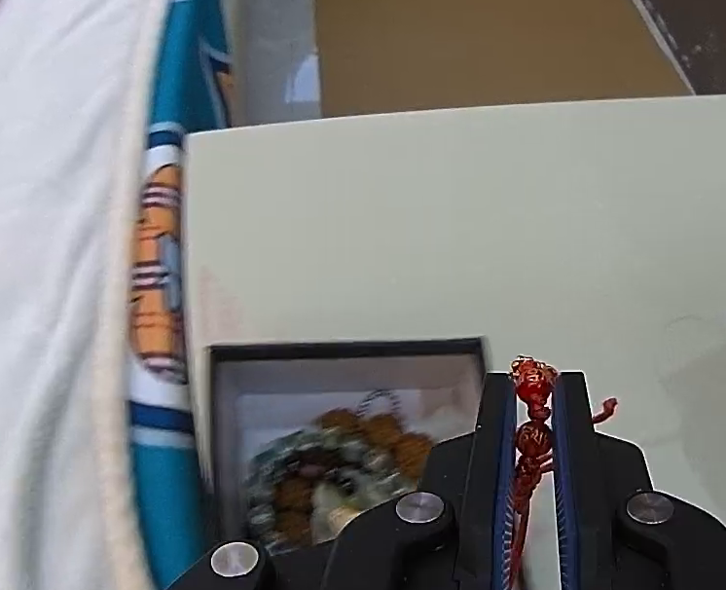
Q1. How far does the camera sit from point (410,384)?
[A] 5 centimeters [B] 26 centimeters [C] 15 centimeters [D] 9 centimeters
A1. [B] 26 centimeters

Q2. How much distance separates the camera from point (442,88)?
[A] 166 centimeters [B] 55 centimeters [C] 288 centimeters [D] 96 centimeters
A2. [D] 96 centimeters

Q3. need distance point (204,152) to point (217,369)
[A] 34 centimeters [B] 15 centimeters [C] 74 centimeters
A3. [B] 15 centimeters

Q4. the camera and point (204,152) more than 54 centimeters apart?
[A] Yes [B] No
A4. [B] No

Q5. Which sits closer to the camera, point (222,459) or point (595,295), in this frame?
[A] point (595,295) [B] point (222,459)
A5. [B] point (222,459)

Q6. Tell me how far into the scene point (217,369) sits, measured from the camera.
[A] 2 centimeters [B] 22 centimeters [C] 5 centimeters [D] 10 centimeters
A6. [B] 22 centimeters

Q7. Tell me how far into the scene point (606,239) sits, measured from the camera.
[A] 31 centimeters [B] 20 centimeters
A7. [A] 31 centimeters

